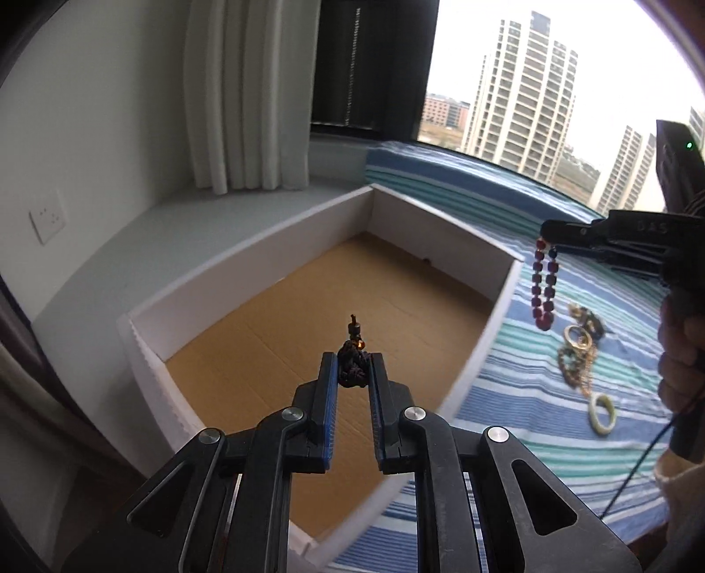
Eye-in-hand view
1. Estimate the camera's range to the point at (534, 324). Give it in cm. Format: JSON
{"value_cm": 41.8}
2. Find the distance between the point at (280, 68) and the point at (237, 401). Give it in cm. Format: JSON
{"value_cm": 70.3}
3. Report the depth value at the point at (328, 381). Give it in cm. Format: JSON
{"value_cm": 9.5}
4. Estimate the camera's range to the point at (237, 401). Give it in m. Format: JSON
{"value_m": 0.289}
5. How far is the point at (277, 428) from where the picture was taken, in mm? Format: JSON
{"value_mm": 68}
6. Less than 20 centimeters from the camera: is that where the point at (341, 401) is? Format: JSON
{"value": false}
